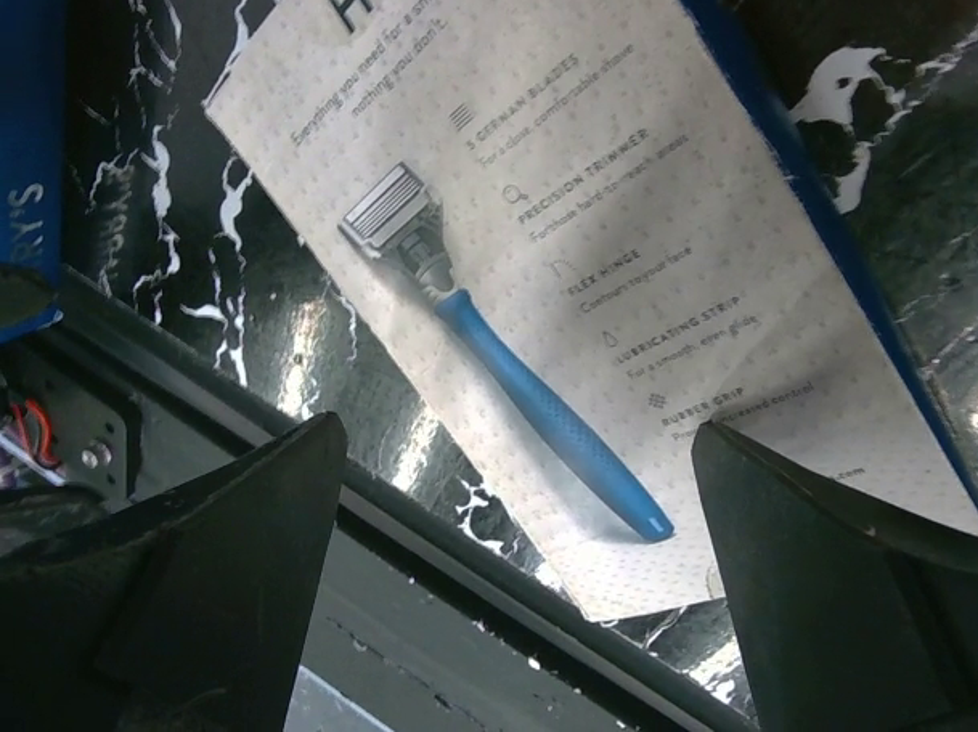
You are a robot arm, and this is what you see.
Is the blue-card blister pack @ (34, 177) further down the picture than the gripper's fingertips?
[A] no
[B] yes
A
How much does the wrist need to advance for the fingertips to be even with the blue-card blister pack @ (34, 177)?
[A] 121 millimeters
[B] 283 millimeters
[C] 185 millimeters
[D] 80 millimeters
A
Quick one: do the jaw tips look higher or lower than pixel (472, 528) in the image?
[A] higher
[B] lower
A
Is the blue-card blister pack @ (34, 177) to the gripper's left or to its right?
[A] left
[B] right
A
